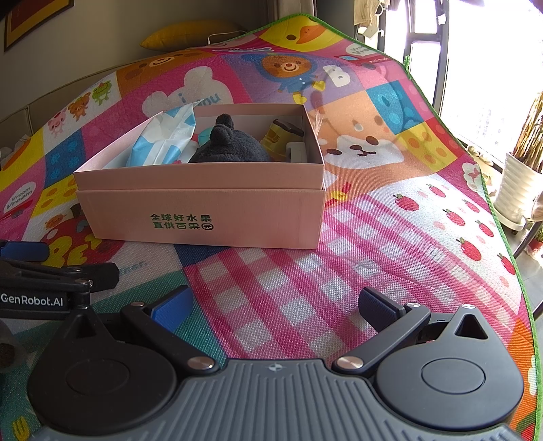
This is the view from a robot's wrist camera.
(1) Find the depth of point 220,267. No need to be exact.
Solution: 18 cm
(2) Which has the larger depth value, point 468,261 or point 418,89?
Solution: point 418,89
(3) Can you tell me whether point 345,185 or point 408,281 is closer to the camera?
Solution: point 408,281
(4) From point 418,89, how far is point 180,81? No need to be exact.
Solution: 47 cm
